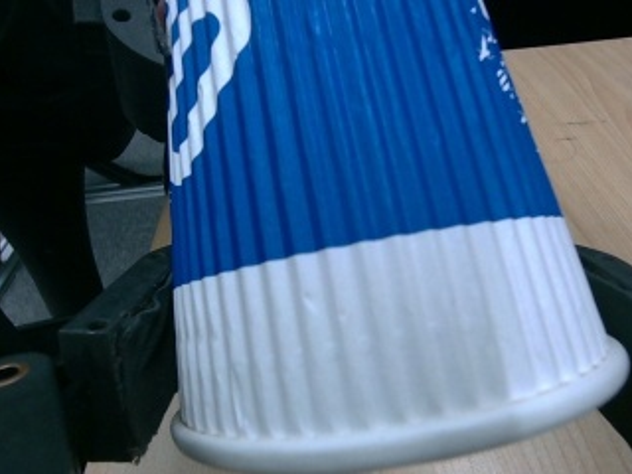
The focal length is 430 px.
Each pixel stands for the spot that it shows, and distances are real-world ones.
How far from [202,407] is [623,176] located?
0.31 metres

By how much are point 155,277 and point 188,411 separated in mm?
24

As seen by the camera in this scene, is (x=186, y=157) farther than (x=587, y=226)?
No

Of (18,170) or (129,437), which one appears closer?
(129,437)

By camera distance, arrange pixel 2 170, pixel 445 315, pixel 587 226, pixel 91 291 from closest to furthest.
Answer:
pixel 445 315, pixel 587 226, pixel 2 170, pixel 91 291

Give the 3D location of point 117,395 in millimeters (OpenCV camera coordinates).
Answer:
(-29, 23, 63)

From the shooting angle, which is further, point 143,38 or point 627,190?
point 627,190

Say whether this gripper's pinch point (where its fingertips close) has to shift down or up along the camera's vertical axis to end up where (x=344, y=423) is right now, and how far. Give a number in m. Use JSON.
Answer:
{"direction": "down", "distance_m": 0.017}

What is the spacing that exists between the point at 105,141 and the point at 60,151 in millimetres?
34

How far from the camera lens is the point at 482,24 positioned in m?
0.07

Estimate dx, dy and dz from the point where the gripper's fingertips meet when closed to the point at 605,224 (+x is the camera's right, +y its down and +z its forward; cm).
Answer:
(15.9, -1.4, 13.5)

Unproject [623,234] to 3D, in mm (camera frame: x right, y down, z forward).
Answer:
(178, -2, 240)

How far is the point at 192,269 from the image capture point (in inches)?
2.72

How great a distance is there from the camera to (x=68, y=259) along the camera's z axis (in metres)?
0.44

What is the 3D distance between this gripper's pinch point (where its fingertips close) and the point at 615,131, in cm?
30.6

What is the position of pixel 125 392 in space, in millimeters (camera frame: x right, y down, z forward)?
(-28, 23, 64)

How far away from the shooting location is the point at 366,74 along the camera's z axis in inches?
2.32

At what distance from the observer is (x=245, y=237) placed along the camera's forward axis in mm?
61

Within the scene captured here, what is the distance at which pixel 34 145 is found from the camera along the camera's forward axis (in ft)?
1.09

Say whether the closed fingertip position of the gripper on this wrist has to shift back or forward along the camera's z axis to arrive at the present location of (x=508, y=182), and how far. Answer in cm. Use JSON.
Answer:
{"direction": "back", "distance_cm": 5.1}

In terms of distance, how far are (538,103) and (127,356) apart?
0.38m

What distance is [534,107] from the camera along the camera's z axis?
1.145 feet

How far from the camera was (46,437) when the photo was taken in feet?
0.17

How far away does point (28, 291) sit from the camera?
105.0cm

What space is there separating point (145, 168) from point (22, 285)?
16.15 inches

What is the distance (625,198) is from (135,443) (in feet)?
0.99

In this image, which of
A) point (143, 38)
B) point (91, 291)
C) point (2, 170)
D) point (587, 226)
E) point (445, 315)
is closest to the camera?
point (445, 315)
